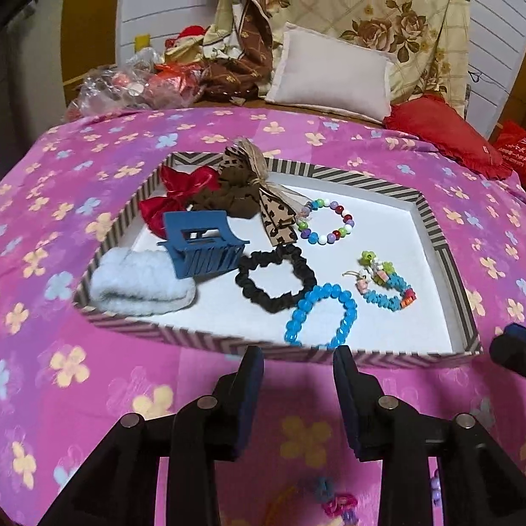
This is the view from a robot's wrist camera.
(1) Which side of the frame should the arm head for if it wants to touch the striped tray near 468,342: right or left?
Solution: Right
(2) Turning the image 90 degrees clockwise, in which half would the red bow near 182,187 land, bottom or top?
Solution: Top
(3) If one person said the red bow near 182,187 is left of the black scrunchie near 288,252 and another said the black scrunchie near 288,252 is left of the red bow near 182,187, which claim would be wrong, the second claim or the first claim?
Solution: The second claim
